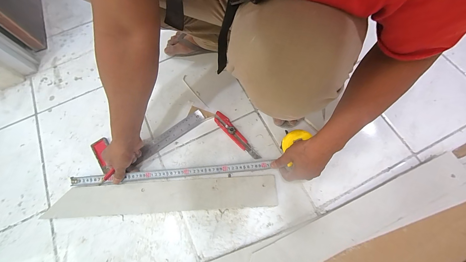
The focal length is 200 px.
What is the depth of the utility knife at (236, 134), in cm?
53.4
